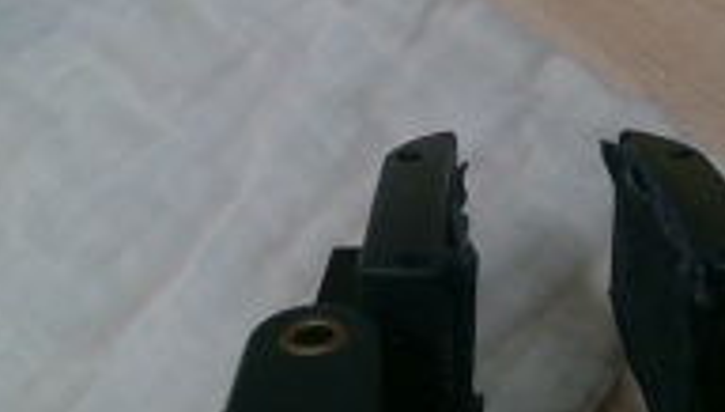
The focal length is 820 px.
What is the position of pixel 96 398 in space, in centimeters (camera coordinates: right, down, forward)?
(-3.7, 2.7, 12.4)

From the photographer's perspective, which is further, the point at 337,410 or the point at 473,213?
the point at 473,213

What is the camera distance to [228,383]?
0.122m

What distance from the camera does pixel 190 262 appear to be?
13.0 centimetres

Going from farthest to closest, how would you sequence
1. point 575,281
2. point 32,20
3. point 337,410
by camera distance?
point 32,20 > point 575,281 > point 337,410

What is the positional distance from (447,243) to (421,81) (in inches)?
2.57

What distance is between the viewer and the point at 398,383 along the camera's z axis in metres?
0.074

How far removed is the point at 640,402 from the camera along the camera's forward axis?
0.373ft

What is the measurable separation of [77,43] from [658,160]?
0.105 m

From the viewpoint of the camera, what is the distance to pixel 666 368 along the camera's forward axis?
0.076 metres

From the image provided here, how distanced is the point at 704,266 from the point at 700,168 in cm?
2.0

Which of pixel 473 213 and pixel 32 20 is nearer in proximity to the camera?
pixel 473 213

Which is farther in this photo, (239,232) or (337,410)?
(239,232)

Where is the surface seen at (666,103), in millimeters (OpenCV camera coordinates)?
(51, -17, 131)

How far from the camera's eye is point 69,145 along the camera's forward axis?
141 mm

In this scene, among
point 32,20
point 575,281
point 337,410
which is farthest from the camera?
point 32,20

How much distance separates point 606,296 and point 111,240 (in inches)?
2.99

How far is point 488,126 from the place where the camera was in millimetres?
133

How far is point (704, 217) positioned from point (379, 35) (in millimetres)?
80

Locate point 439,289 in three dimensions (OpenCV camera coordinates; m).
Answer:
(0.007, 0.007, 0.071)

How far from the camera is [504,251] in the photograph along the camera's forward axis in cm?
12.5

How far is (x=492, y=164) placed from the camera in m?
0.130
